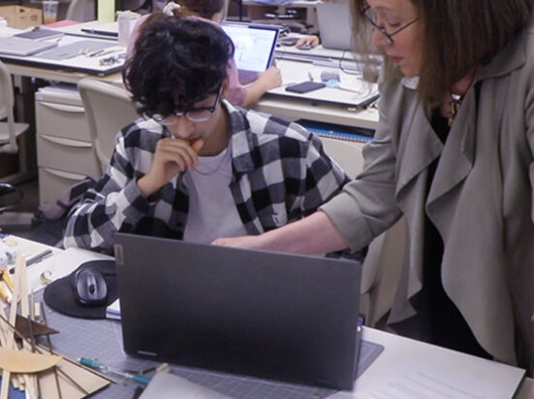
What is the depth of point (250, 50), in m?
3.361
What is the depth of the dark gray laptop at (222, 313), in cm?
126.2
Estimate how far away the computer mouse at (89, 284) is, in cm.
155.3
